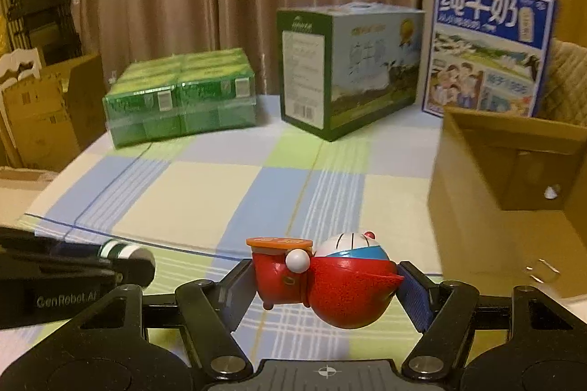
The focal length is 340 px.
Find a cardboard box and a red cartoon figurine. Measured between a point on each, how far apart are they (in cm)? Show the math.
Cardboard box: at (348, 61), depth ≈ 48.3 cm
Red cartoon figurine: at (348, 280), depth ≈ 12.0 cm
Gap in the image plane ≈ 22.6 cm
Depth gap = 48.3 − 12.0 = 36.3 cm
Total distance = √(gap in the image plane² + depth gap²) = √(22.6² + 36.3²) = 42.8 cm
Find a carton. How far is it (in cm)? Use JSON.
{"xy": [55, 115], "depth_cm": 86.8}
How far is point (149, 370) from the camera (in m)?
0.050
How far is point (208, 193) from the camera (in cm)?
41.7
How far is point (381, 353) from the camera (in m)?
0.246
